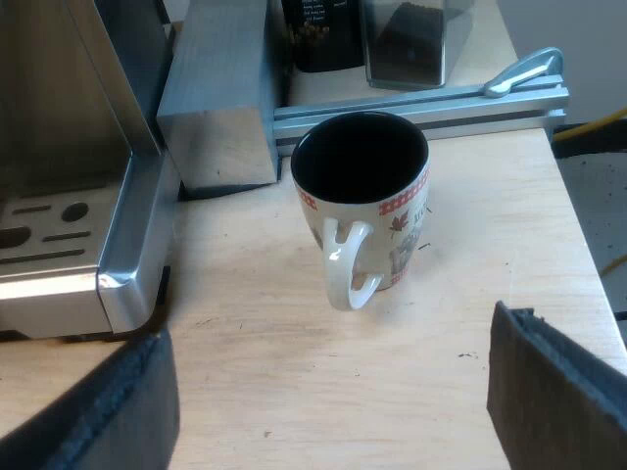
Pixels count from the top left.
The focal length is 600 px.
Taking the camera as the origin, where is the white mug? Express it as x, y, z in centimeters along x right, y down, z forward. [2.3, -2.2, 33.3]
